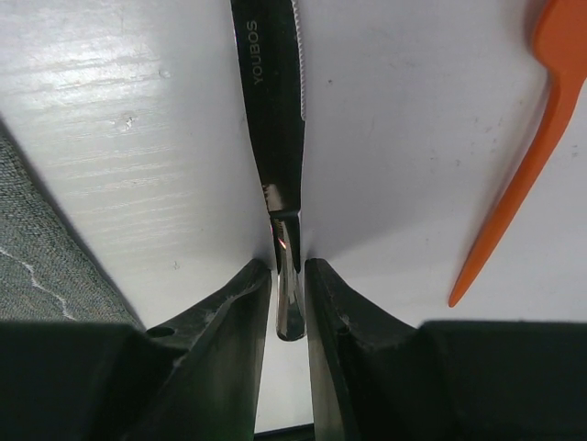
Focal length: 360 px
Question: Estimate the straight-line distance from the gripper tips to the knife at pixel (266,23). [centimeters]
Answer: roughly 9.3 centimeters

